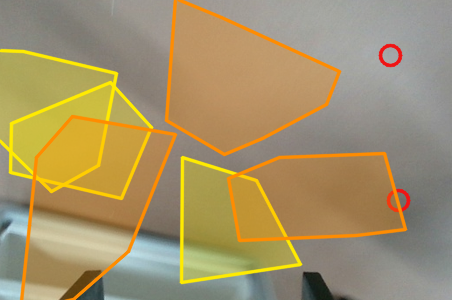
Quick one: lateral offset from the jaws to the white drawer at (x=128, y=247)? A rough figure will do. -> 3 inches to the left
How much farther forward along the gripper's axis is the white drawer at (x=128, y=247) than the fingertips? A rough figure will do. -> 7 inches
